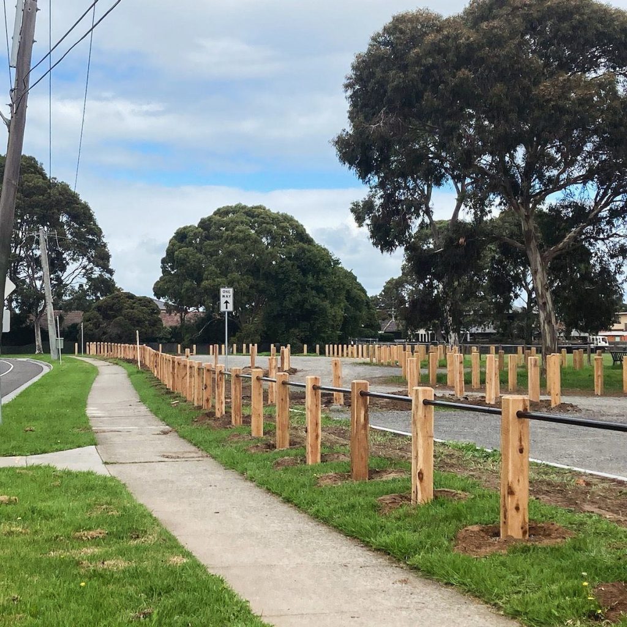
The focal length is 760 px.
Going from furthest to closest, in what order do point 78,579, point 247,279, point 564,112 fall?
point 247,279
point 564,112
point 78,579

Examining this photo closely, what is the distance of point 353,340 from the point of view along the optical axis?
6969 cm

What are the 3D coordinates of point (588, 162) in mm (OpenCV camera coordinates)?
(9010, -4941, 24797)

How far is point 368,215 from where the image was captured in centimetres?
3769

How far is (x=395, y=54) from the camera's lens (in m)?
25.0

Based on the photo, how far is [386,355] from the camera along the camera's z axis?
121 ft

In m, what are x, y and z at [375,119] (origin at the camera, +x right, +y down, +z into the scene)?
(2.07, -6.52, 25.48)

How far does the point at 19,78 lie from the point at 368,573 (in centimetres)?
1259

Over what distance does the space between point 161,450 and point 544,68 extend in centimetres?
1795

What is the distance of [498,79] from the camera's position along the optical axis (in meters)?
22.7

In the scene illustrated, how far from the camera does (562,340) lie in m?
59.5

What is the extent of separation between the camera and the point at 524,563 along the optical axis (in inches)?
195

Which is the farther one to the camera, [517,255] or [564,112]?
[517,255]

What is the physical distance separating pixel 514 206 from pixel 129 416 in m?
15.1

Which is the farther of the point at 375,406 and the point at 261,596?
the point at 375,406

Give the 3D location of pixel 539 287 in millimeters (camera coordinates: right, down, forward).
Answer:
(7619, -879, 25578)

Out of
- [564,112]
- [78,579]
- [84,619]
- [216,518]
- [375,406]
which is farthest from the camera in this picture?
[564,112]

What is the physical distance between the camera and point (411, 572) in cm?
519

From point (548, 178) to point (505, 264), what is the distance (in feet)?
23.3

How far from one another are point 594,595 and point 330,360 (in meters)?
34.1

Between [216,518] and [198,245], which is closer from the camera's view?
[216,518]

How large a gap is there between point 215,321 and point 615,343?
32.7 m

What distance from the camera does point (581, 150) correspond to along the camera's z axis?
24.2m
